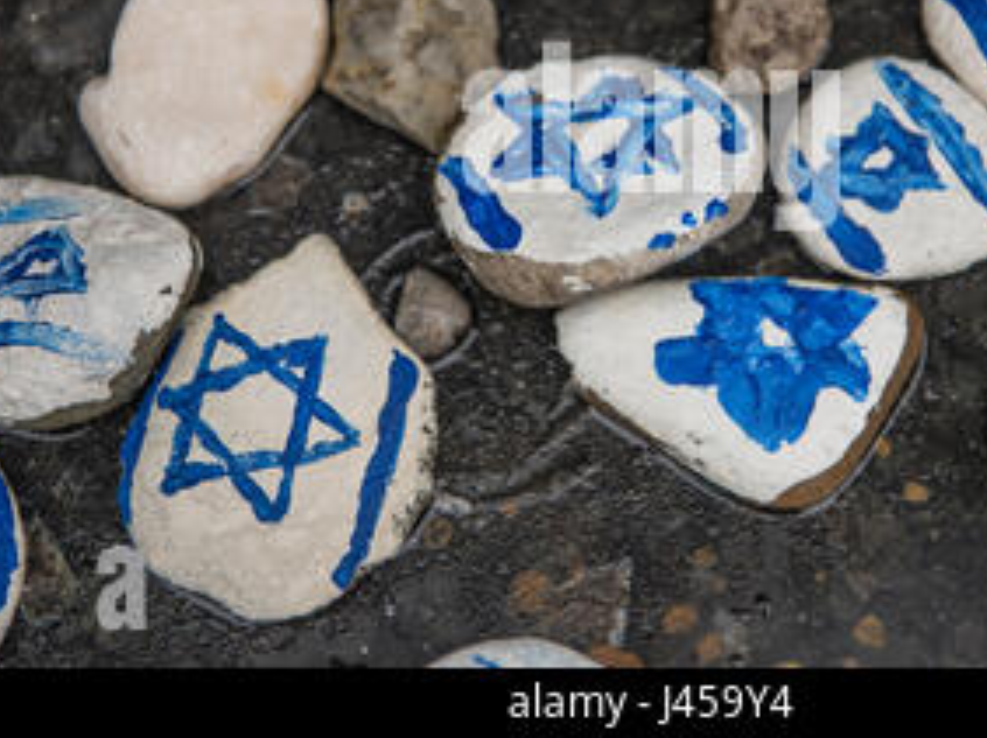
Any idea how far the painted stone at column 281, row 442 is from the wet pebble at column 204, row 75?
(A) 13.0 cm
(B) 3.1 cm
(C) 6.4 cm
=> C
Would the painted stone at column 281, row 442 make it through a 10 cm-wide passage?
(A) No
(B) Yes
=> B
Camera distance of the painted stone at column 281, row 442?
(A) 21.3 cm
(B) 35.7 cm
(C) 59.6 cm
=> B
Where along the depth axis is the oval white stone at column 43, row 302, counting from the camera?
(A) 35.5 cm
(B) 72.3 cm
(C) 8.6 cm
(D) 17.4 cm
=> A
